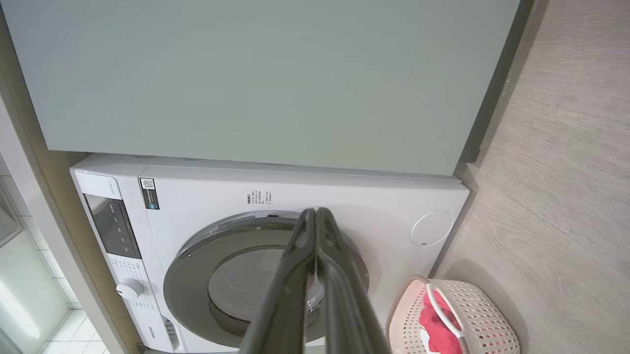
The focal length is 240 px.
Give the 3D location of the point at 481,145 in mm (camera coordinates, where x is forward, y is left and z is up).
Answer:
(593, -412, 129)

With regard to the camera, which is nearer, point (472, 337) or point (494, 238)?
point (472, 337)

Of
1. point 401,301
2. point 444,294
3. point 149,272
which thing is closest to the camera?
point 444,294

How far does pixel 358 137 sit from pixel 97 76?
456 mm

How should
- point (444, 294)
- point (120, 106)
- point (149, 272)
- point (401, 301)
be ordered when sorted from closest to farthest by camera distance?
point (120, 106) → point (444, 294) → point (149, 272) → point (401, 301)

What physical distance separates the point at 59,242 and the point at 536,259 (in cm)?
97.8

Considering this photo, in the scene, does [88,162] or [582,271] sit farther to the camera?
[88,162]

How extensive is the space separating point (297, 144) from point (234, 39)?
20.0 centimetres

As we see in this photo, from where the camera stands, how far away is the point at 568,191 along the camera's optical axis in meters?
0.40

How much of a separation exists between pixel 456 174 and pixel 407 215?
0.22 m

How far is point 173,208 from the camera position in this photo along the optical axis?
489 mm

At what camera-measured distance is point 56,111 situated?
380 millimetres

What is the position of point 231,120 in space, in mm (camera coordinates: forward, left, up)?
(433, 153, 139)

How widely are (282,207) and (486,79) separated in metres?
0.49

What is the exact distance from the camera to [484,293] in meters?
0.56

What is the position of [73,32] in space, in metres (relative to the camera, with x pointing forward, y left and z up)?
(0.334, 0.365, 0.248)

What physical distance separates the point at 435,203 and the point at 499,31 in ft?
1.19

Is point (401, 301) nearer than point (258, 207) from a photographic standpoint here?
No

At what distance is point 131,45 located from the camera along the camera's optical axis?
1.167ft

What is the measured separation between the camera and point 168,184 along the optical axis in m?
0.46

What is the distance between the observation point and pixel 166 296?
1.775 ft

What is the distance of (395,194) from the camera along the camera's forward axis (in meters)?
0.55

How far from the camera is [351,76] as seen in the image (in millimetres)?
427
